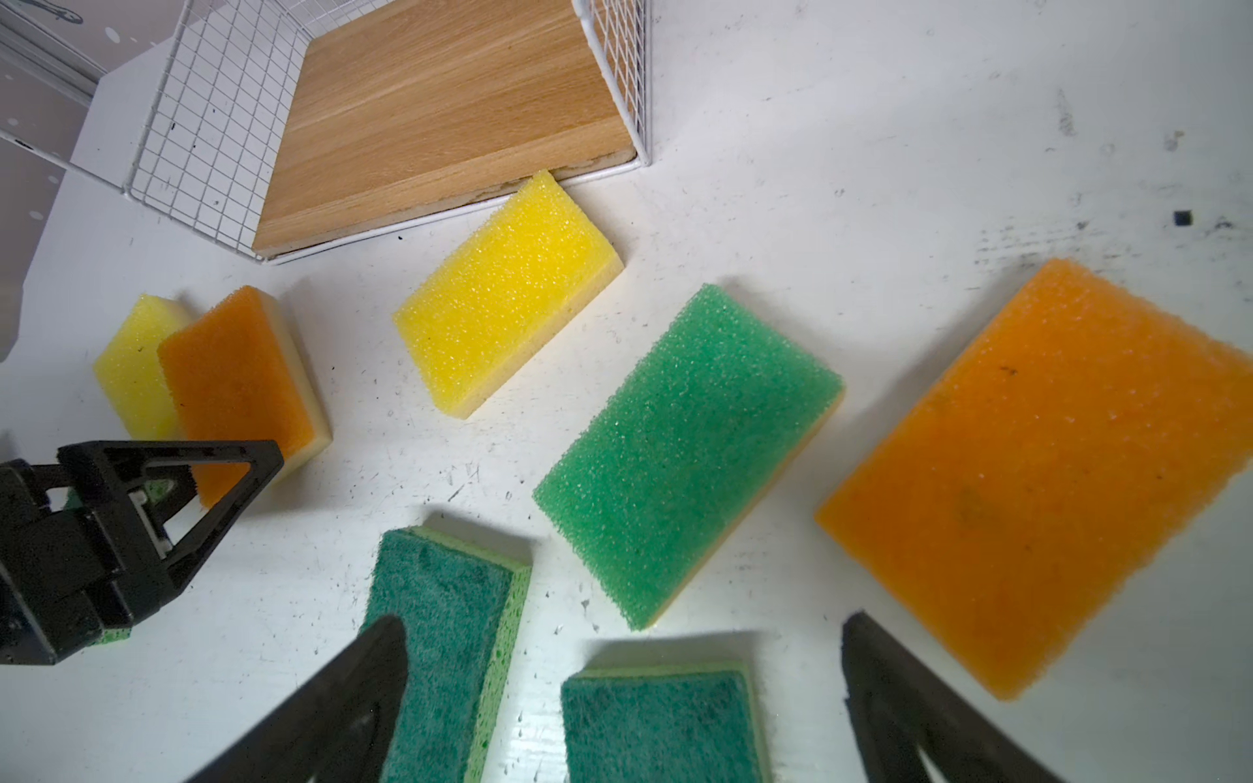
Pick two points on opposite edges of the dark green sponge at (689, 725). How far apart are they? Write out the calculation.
True size: about 6.9 cm
Edge pixels: (565, 731), (756, 723)
Apparent size = sqrt((756 - 565)^2 + (731 - 723)^2) = 191 px
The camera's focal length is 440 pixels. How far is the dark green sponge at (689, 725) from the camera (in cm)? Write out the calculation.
Distance from the camera = focal length * true size / apparent size = 440 * 6.9 / 191 = 15.9 cm
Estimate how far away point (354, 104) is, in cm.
32.1
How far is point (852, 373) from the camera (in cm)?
17.8
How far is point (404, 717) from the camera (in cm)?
18.4
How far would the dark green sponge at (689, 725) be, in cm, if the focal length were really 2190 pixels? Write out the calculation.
Distance from the camera = focal length * true size / apparent size = 2190 * 6.9 / 191 = 79.1 cm
